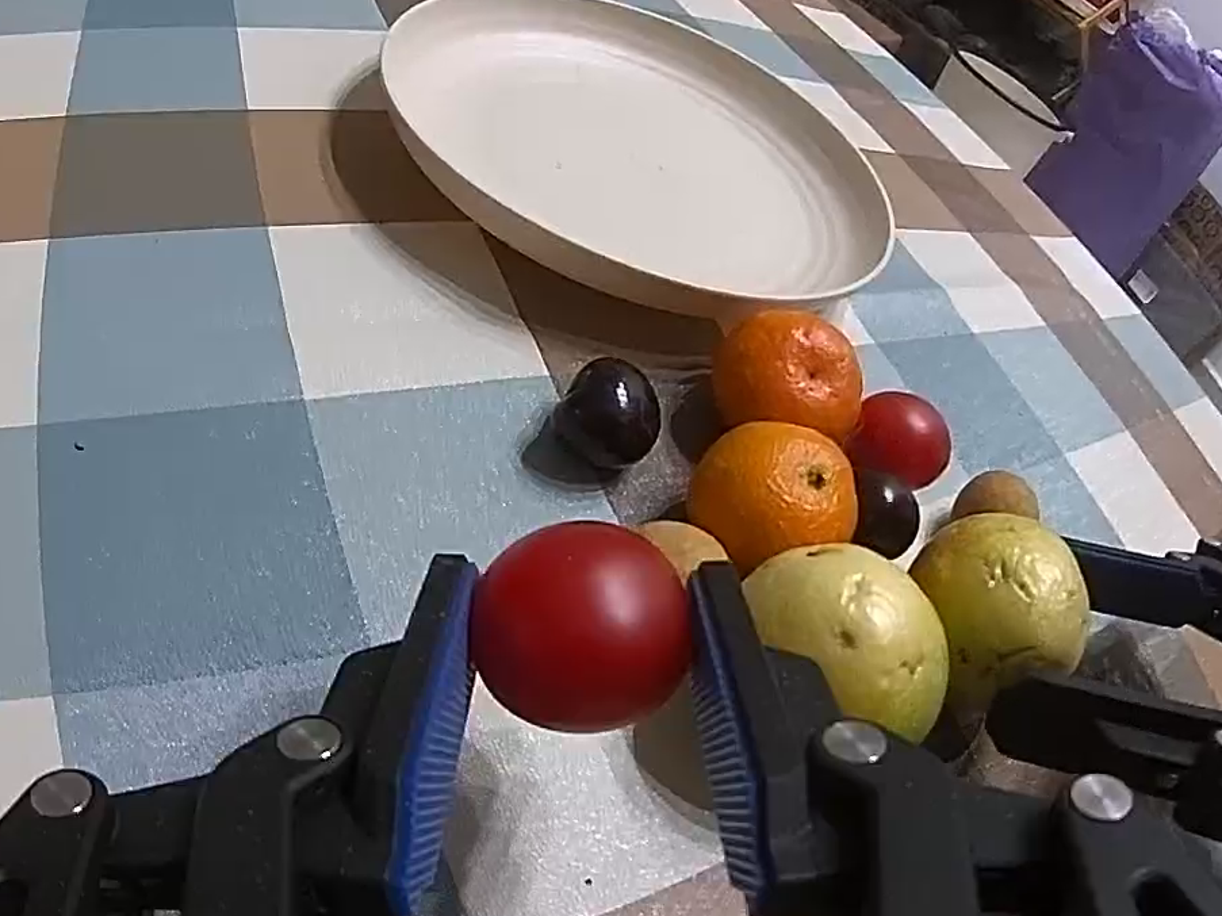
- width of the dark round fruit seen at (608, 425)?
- Probably around 0.9 in.
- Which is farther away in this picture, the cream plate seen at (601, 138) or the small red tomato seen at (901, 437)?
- I'd go with the cream plate.
